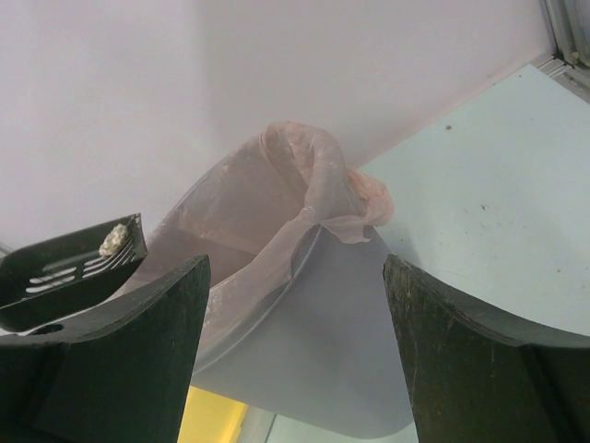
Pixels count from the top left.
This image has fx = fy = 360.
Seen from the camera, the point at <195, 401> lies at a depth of 40.8 cm.
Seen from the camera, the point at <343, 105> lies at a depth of 64.3 cm.
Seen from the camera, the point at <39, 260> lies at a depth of 28.5 cm.
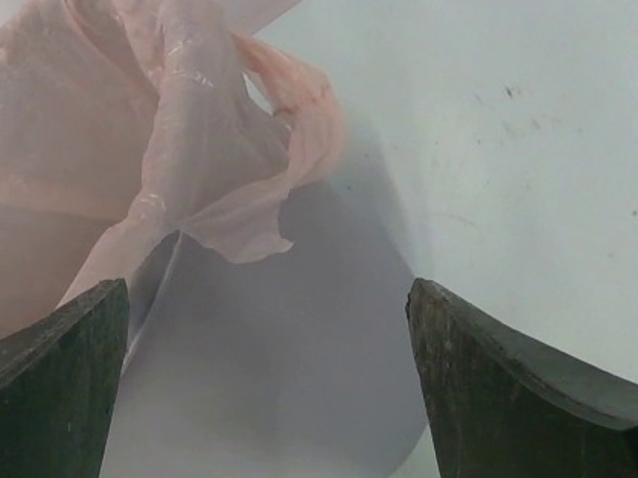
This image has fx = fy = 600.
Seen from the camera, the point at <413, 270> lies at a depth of 41.8 cm.
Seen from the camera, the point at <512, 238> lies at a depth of 39.0 cm.
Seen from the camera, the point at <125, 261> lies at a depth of 15.3 cm.
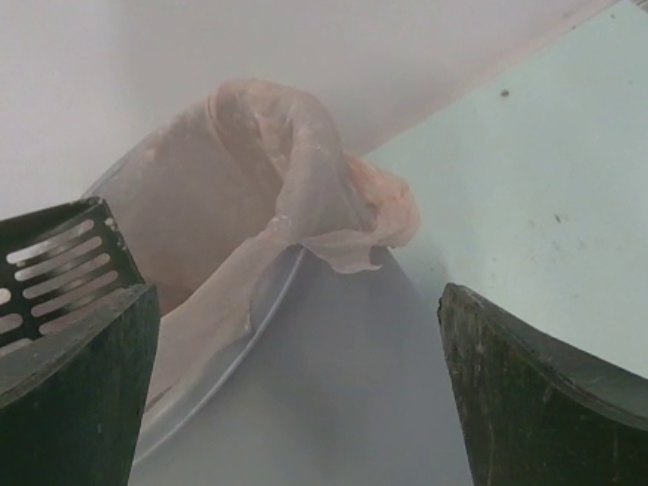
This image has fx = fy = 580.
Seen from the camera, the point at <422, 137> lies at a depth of 67.7 cm.
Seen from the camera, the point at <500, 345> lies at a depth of 10.8 cm.
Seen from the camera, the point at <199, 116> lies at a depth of 36.8 cm.
